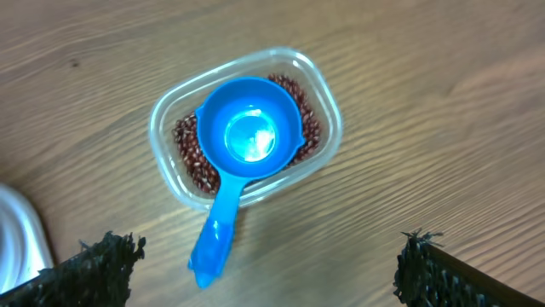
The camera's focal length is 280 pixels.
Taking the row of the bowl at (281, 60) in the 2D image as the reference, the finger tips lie below it.
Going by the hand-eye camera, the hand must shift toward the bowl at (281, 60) up.
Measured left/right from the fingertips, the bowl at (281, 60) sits 0.01 m to the right.
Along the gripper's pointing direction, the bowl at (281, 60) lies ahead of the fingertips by 0.19 m.
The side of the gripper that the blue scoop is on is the left.
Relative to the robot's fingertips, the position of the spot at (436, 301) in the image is lower.
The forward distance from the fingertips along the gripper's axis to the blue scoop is 0.19 m.
